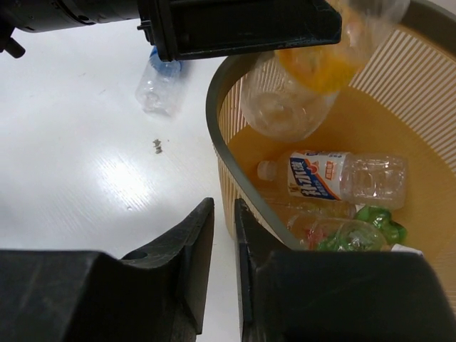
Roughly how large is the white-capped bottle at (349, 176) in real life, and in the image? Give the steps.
Physical span ≈ 19.3 cm
Edges: (258, 165), (405, 183)
Span in pixels = √((405 − 258)² + (183 − 165)²) = 148 px
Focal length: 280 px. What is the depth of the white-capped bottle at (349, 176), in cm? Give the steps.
Distance from the camera = focal length × physical span ÷ span in pixels = 280 × 19.3 ÷ 148 = 36.5 cm
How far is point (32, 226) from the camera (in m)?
0.436
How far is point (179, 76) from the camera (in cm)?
58.3
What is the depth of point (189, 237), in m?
0.090
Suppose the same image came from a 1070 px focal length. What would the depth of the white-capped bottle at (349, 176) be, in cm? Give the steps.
Distance from the camera = focal length × physical span ÷ span in pixels = 1070 × 19.3 ÷ 148 = 139.5 cm
